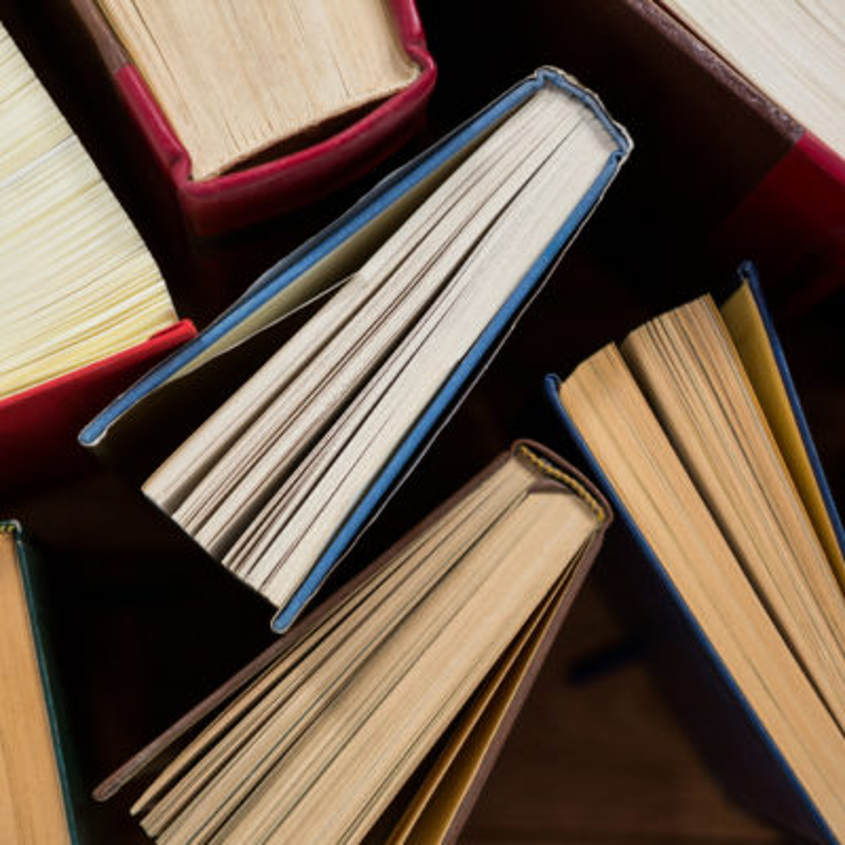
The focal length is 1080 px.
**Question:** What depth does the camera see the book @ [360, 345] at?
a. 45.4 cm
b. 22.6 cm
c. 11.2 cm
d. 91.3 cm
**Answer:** b.

